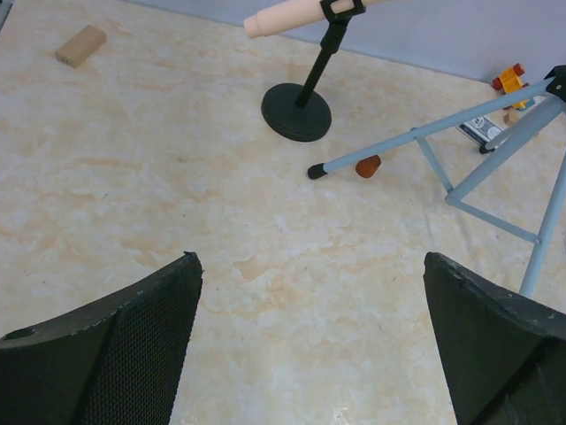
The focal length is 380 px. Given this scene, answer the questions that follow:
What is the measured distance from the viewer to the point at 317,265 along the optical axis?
1.567ft

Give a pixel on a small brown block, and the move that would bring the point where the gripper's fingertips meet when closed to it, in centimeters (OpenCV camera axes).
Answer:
(367, 165), offset (11.4, -9.0, 41.1)

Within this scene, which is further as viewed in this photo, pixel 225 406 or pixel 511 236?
pixel 511 236

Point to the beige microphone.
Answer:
(286,16)

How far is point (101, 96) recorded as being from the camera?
0.525 m

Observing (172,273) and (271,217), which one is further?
(271,217)

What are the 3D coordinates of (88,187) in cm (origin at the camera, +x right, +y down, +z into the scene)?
(-22.1, -2.9, 45.5)

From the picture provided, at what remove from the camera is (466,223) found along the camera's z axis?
0.584 metres

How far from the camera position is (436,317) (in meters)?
0.131

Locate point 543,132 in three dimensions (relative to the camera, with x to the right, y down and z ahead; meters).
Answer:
(0.572, -0.176, 0.790)

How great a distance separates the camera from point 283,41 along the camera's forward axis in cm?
69.9

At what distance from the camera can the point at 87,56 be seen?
1.813 ft

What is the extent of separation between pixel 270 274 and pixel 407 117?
41.5 centimetres

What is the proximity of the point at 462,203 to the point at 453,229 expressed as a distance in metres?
0.061

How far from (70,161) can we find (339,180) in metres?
0.345

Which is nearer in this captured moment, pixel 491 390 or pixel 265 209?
pixel 491 390

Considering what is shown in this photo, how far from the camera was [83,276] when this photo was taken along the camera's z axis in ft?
1.323

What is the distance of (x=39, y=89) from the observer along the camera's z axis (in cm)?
50.6

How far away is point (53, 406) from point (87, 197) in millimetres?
424
